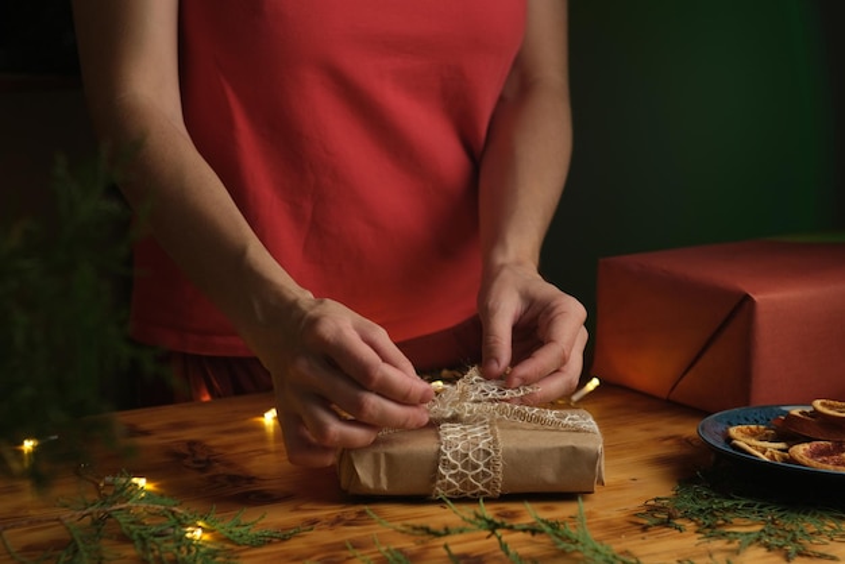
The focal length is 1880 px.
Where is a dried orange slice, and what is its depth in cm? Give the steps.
Location: (757, 436)
Opposite edges: (728, 429), (788, 445)
Apparent span = √((788 − 728)² + (445 − 429)²) = 62 px
Actual span ≈ 4.8 cm
Distance = focal length × actual span ÷ apparent span = 1880 × 4.8 ÷ 62 = 145.5 cm
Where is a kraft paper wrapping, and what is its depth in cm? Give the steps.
Location: (519, 462)
Opposite edges: (338, 467), (602, 456)
Apparent span = √((602 − 338)² + (467 − 456)²) = 264 px
Actual span ≈ 19.2 cm
Distance = focal length × actual span ÷ apparent span = 1880 × 19.2 ÷ 264 = 136.7 cm
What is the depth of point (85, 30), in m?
1.653
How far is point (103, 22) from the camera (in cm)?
162.4
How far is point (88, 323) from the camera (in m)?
1.106
